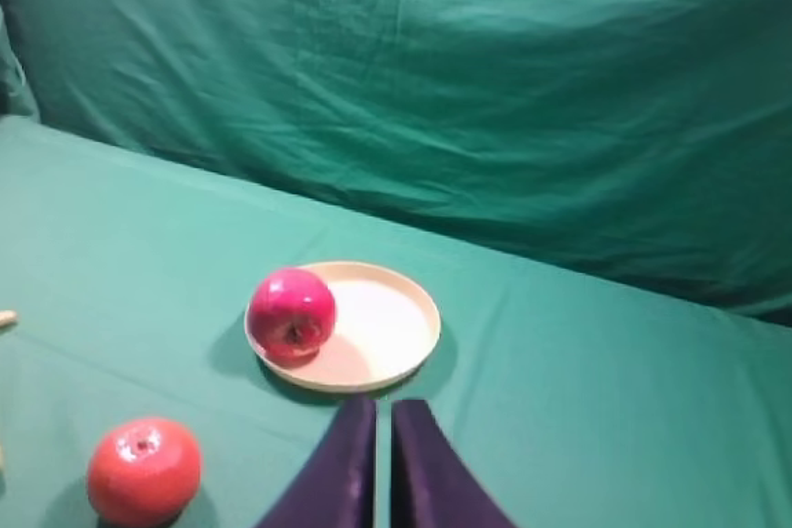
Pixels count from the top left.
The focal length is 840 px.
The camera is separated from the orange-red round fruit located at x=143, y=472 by 445 mm.
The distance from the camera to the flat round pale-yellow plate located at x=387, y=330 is 642 mm.
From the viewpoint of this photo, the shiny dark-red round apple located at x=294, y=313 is 569 mm away.
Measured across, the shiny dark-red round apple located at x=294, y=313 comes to 60 mm.
